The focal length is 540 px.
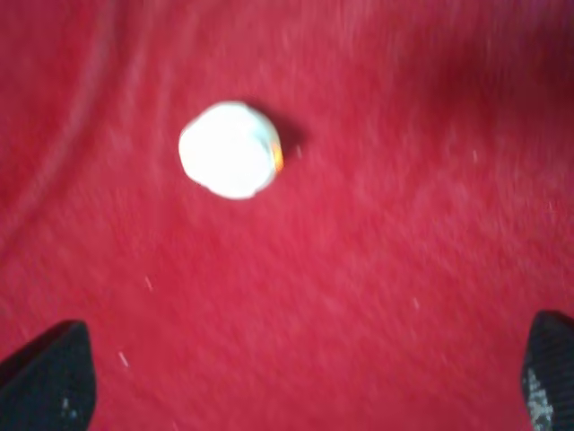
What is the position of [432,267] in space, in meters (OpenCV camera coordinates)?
(0.084, 0.031, 0.313)

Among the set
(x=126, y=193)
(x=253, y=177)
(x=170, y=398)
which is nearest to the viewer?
(x=253, y=177)

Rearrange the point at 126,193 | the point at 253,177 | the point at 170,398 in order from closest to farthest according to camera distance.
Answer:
the point at 253,177 → the point at 126,193 → the point at 170,398

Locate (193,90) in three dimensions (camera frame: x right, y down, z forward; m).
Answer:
(-0.049, -0.065, 0.289)

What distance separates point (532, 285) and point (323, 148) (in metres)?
0.143

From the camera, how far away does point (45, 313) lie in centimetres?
34.4

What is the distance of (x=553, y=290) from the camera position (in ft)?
1.024

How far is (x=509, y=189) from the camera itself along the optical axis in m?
0.294

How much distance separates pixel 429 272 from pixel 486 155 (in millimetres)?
73

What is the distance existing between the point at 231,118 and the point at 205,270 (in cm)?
9.4

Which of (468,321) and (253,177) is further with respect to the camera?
(468,321)

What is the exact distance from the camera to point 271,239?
0.313 m

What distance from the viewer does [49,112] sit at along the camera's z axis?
0.304m

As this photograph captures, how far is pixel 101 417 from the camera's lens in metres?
0.366

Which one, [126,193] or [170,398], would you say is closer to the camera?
[126,193]

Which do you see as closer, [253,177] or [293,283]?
[253,177]

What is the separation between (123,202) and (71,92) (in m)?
0.066

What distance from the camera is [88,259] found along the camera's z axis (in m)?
0.328

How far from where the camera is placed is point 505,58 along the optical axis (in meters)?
0.273

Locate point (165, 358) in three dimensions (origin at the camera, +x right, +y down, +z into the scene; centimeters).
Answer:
(-7.6, 9.2, 34.6)

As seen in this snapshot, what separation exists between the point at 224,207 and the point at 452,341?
15.7 centimetres

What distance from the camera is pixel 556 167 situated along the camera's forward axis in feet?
0.948

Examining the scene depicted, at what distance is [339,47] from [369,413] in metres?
0.226
